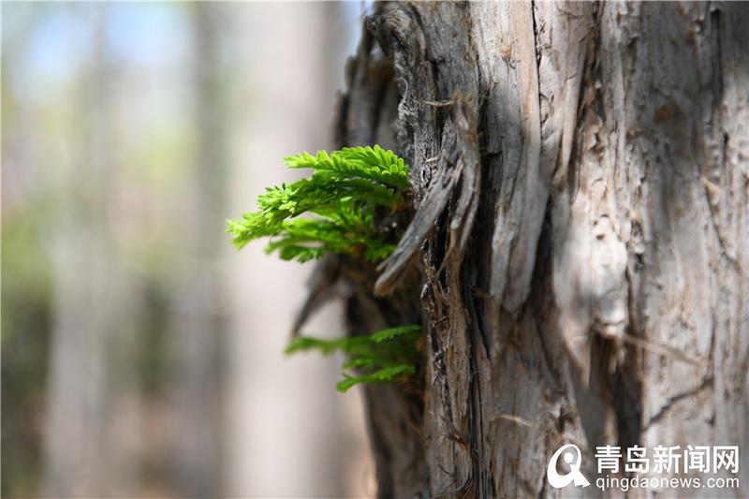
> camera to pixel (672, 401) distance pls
24.7 cm.
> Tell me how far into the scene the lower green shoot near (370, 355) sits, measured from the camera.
32.9 cm.
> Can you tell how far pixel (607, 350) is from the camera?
25.0 cm.
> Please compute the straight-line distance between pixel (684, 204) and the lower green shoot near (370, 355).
12.0 cm.
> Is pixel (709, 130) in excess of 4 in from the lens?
Yep.
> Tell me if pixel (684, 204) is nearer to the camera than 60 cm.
Yep.
